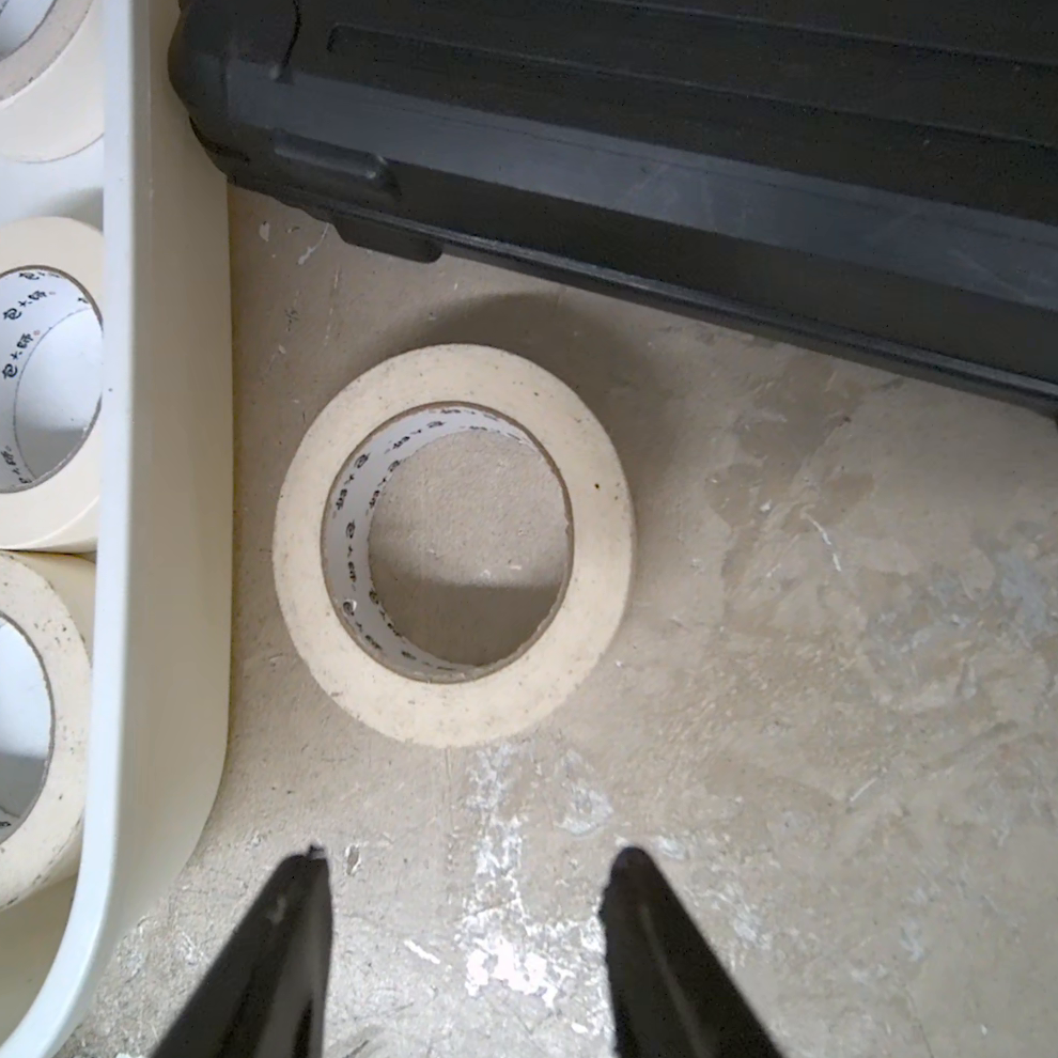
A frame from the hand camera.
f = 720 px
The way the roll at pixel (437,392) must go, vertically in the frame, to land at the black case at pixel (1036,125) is up.
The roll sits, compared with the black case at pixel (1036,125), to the left in the photo.
